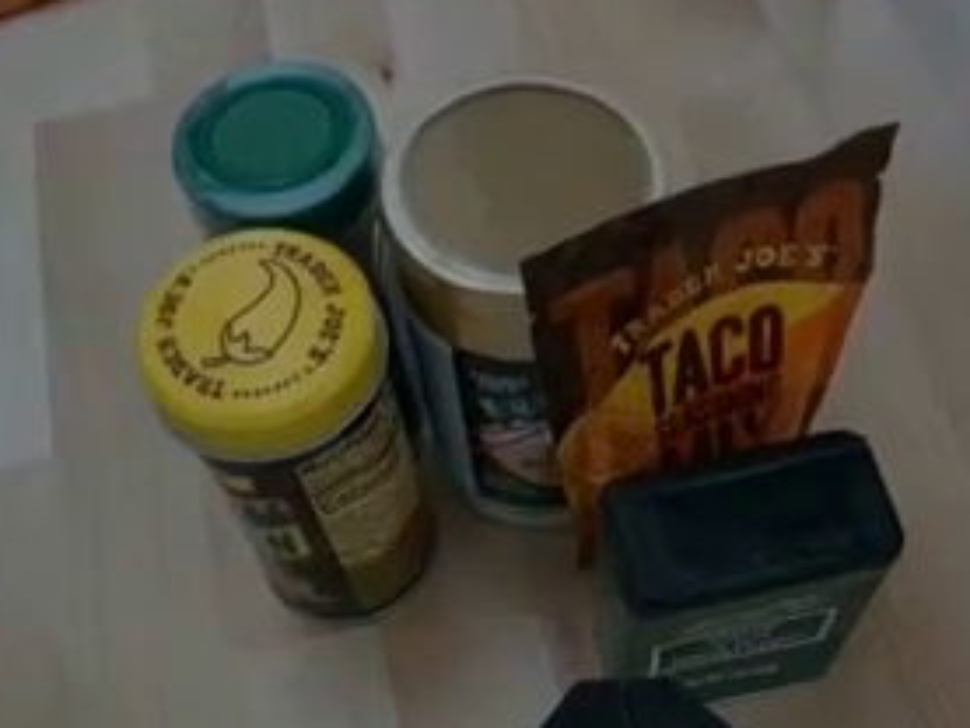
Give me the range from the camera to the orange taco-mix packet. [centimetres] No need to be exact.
roughly 24 centimetres
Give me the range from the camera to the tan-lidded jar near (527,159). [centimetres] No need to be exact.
roughly 24 centimetres
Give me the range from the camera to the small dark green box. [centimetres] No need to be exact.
roughly 23 centimetres
